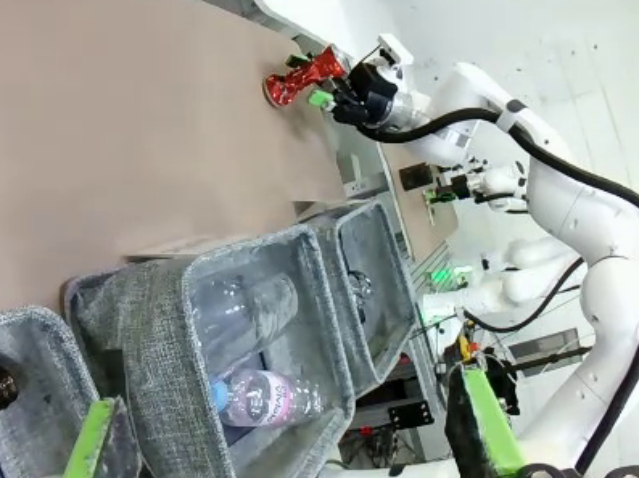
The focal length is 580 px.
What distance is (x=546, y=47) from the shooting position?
3156 mm

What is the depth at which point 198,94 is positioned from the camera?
2.216 feet

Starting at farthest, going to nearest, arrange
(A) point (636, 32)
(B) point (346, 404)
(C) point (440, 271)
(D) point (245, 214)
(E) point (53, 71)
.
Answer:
(A) point (636, 32) → (C) point (440, 271) → (D) point (245, 214) → (B) point (346, 404) → (E) point (53, 71)

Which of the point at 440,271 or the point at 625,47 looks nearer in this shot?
the point at 440,271

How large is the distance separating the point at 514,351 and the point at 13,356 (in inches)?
102.72

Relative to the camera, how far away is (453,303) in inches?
77.20

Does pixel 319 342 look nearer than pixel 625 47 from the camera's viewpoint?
Yes

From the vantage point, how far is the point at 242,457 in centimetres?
53.1

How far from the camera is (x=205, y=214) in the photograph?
2.040 feet

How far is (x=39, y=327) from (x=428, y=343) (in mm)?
1733

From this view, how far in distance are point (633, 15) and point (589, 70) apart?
1.462ft

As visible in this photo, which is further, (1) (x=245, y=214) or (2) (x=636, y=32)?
(2) (x=636, y=32)

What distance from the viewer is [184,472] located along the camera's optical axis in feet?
1.220

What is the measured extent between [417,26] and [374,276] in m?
2.854

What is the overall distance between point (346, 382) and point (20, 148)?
1.363 feet

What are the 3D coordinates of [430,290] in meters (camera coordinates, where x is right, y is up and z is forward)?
(0.431, -0.197, 2.226)

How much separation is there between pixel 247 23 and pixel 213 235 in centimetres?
40.8

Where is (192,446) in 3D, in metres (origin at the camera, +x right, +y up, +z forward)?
(-0.084, -0.140, 0.368)

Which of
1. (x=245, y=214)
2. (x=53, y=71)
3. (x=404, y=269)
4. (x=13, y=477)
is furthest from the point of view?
(x=404, y=269)

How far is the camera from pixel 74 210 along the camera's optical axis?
0.441 meters

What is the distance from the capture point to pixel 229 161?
2.287 ft

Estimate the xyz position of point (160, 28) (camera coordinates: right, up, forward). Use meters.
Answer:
(-0.180, 0.245, 0.628)

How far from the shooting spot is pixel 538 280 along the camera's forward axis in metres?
1.892
